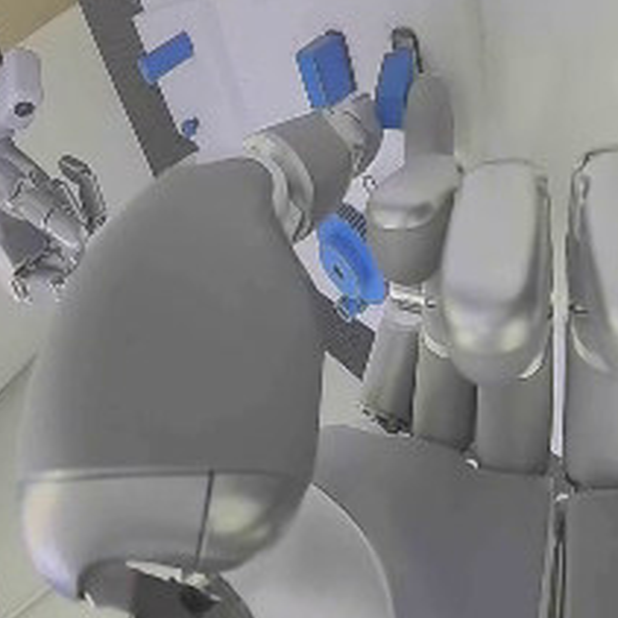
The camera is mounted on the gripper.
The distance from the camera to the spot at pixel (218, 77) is 236 mm.
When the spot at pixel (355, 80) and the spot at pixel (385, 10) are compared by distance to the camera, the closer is the spot at pixel (385, 10).
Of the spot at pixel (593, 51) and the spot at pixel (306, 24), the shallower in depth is the spot at pixel (593, 51).
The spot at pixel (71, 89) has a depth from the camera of 1259 mm.
